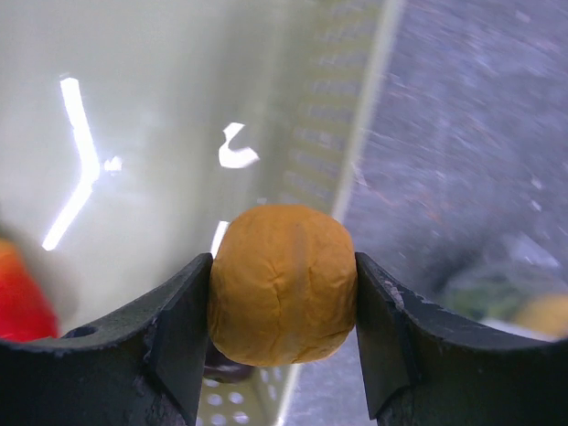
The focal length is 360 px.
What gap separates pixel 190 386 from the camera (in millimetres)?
103

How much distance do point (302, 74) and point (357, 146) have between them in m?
0.089

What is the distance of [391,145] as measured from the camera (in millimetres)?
284

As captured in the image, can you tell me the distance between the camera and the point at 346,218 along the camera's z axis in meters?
0.290

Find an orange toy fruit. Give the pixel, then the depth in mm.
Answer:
[281, 270], 111 mm

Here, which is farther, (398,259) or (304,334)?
(398,259)

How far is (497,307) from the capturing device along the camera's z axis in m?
0.281

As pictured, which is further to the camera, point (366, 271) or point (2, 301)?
point (2, 301)

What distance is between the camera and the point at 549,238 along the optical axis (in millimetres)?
389

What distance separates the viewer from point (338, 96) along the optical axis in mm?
195

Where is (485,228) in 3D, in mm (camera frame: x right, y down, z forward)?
(200, 16, 349)

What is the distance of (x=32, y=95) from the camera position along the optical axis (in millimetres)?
195

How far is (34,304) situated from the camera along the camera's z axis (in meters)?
0.199

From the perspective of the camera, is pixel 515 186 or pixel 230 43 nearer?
pixel 230 43

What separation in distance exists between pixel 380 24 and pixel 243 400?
23.8 centimetres

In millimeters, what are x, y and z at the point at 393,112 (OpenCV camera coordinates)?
(85, -78, 276)

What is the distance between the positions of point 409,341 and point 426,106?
0.832 ft

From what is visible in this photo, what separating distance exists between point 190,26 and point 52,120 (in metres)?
0.096
